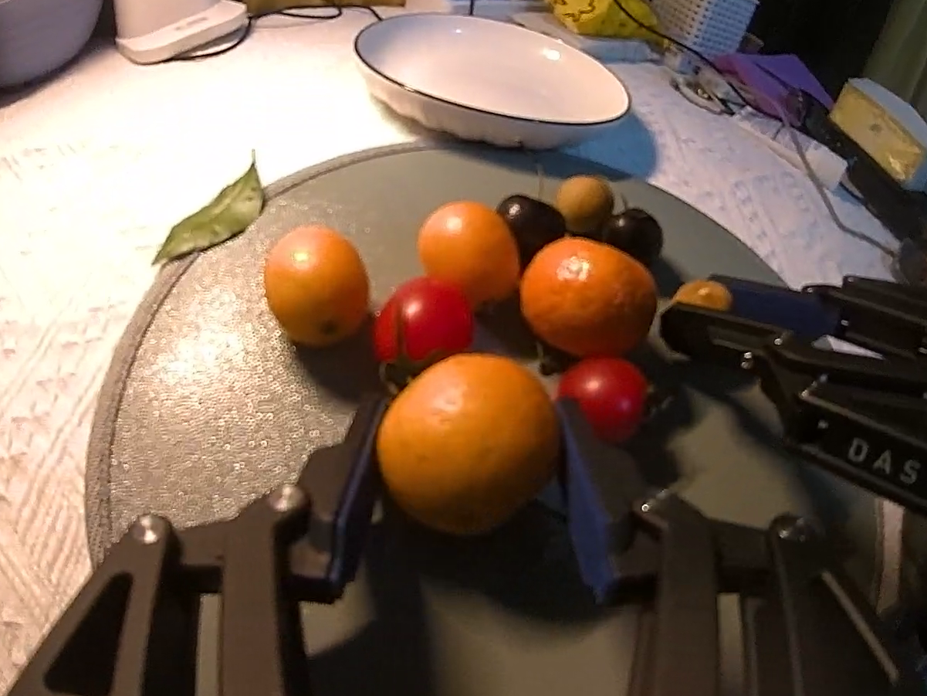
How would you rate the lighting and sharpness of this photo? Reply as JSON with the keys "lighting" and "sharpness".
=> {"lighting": "uneven, bright on the left and darker on the right", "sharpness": "slightly soft and grainy"}
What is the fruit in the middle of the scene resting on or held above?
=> It is on or above a round, grey-green mat on a table with a white textured cloth.
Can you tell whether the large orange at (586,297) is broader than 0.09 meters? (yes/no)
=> No.
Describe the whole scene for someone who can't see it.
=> A black gripper with blue pads holds an orange fruit in front of a group of red, orange, brown and dark round fruits. A green leaf lies near the left edge of the mat, and an empty white dish with a dark rim sits behind it. The background is cluttered with cables and other household items.
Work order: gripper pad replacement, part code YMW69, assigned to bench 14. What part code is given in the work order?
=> The part code is YMW69.
